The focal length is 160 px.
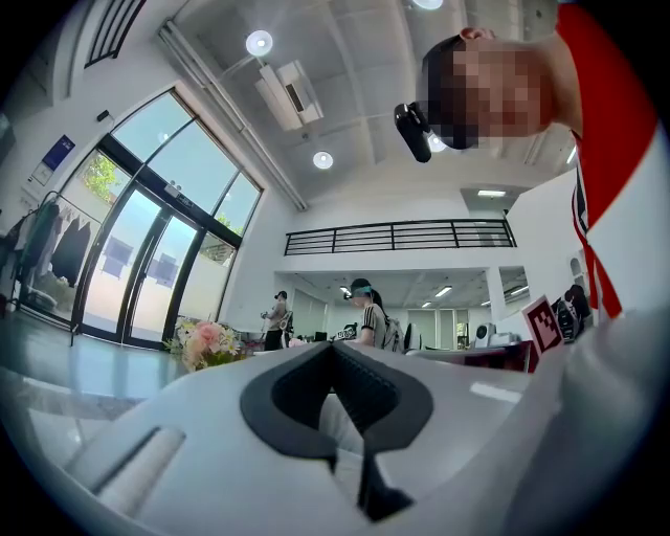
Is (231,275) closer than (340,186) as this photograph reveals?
Yes

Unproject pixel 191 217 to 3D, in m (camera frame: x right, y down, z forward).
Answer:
(-2.696, -0.914, 2.315)

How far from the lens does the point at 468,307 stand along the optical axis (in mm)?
6454

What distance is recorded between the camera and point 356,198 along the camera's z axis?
4675 mm

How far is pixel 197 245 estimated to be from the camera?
2.486 m

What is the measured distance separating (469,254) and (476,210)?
248.4 centimetres

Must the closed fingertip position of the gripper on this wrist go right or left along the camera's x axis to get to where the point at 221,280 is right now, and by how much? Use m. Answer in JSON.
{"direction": "left", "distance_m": 2.526}

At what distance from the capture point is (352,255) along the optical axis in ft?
12.483

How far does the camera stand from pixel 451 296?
5.512 m

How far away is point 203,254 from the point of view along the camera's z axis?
8.834 feet

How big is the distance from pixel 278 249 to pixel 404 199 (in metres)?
3.976

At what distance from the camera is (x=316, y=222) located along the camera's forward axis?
4824 mm

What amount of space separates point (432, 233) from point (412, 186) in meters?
1.767

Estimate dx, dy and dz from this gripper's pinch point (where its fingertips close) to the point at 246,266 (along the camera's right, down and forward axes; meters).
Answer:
(-2.086, -0.031, 3.374)

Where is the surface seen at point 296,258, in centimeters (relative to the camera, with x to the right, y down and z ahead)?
(-104.2, -21.0, 435.6)

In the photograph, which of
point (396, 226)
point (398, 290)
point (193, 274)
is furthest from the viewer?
point (398, 290)

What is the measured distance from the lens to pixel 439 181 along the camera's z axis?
4.000m

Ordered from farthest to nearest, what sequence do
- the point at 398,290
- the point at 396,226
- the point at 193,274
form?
the point at 398,290, the point at 396,226, the point at 193,274

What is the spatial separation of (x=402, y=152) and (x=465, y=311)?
25.541 ft

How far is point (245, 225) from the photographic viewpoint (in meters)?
3.719

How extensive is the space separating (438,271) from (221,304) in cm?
485.1

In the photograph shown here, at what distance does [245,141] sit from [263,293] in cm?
394.9

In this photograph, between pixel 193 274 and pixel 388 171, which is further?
pixel 388 171

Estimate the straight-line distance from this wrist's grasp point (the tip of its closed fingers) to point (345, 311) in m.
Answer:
7.327

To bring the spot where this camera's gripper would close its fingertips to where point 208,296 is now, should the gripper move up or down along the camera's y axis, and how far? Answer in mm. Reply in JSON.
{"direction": "down", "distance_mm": 605}

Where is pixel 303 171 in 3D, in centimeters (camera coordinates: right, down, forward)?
(-108.2, -331.8, 501.6)

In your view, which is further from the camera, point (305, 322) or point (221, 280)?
point (305, 322)
